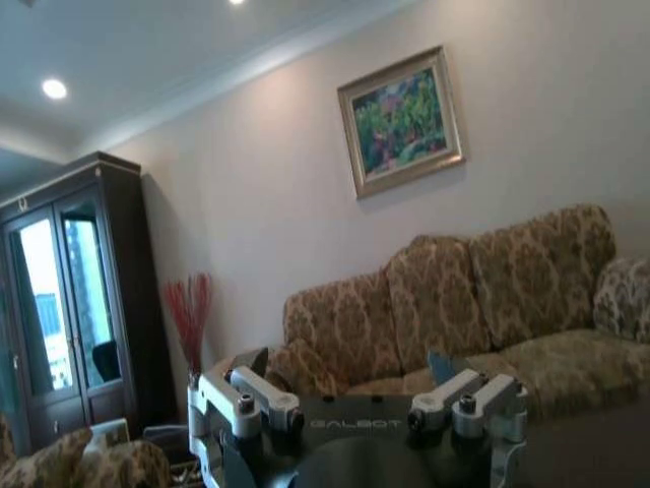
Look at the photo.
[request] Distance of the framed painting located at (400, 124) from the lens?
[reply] 2428 mm
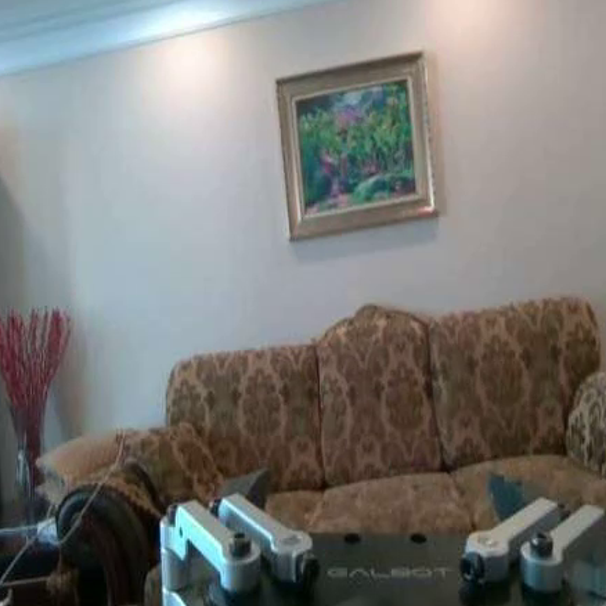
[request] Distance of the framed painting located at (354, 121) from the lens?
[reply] 2404 mm
